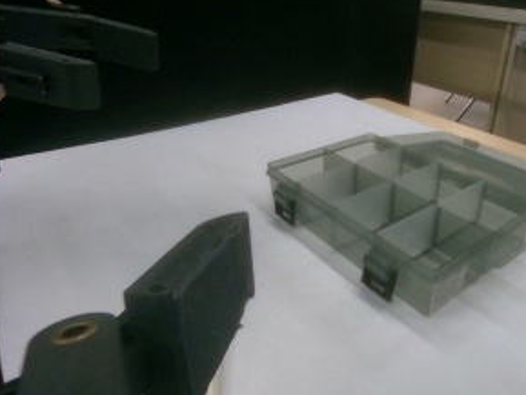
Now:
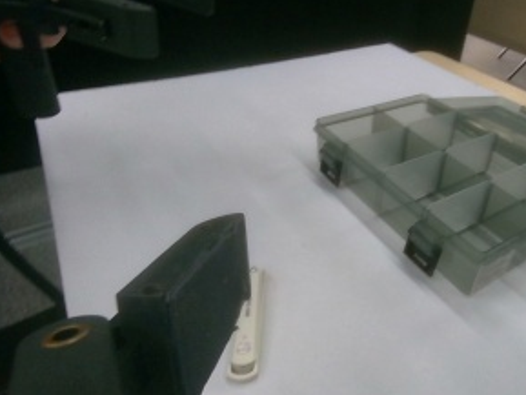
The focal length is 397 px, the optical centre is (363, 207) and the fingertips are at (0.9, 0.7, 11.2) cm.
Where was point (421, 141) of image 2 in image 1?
[371, 175]
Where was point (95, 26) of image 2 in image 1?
[34, 81]
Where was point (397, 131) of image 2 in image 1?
[347, 168]
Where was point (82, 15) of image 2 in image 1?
[21, 72]
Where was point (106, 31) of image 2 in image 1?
[46, 86]
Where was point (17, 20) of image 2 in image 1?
out of view
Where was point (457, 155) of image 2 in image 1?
[405, 184]
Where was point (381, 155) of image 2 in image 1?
[333, 191]
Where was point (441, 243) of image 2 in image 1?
[396, 267]
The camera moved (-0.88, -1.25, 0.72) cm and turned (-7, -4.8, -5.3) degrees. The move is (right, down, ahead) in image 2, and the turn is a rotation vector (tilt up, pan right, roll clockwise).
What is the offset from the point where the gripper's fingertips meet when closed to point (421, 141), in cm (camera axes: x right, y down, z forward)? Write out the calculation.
In image 1: (371, 175)
Lens distortion: small
Without the rotation = (371, 175) rotated by (7, 4.8, 5.3) degrees = (410, 128)
Disparity in y = 128 − 141 = -13 px
Pixels from centre = 128 − 207 = -79 px
Depth = (focal length × move down − pixels from centre × move ahead) / disparity = (397 × (-1.25) − (-79) × 0.72) / (-13) = (-496.25 − (-56.88)) / (-13) = -439.37 / (-13) = 33.8 cm
Right of the camera = (x − centre x) × depth / focal length = (421 − 363) × 33.8 / 397 = 4.9 cm
Down from the camera = (y − centre y) × depth / focal length = (141 − 207) × 33.8 / 397 = -5.6 cm
Offset = (right, down, depth) − fingertips = (4.9, -5.6, 33.8) − (0.9, 0.7, 11.2) = (4.0, -6.3, 22.6) cm
Between the fingers? no
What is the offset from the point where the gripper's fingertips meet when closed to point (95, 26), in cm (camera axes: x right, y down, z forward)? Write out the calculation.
In image 1: (34, 81)
Lens distortion: small
Without the rotation = (34, 81) rotated by (7, 4.8, 5.3) degrees = (87, 7)
Disparity in y = 7 − 26 = -19 px
Pixels from centre = 7 − 207 = -200 px
Depth = (focal length × move down − pixels from centre × move ahead) / disparity = (397 × (-1.25) − (-200) × 0.72) / (-19) = (-496.25 − (-144)) / (-19) = -352.25 / (-19) = 18.5 cm
Right of the camera = (x − centre x) × depth / focal length = (95 − 363) × 18.5 / 397 = -12.5 cm
Down from the camera = (y − centre y) × depth / focal length = (26 − 207) × 18.5 / 397 = -8.4 cm
Offset = (right, down, depth) − fingertips = (-12.5, -8.4, 18.5) − (0.9, 0.7, 11.2) = (-13.4, -9.1, 7.3) cm
Between the fingers? no
